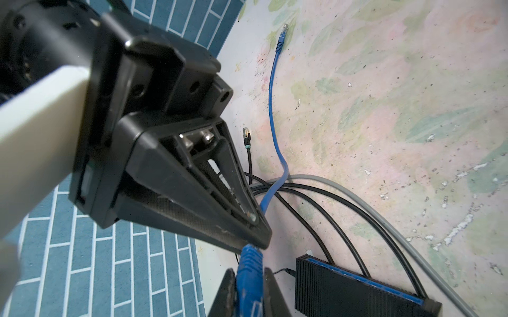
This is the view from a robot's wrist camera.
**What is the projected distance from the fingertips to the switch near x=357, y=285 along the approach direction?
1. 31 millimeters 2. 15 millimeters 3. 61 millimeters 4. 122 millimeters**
3.

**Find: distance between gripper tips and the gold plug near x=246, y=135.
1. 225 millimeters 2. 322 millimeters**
2.

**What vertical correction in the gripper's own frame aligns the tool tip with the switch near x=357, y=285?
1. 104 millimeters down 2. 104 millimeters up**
1.

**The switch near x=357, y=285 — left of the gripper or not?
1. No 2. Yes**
1.

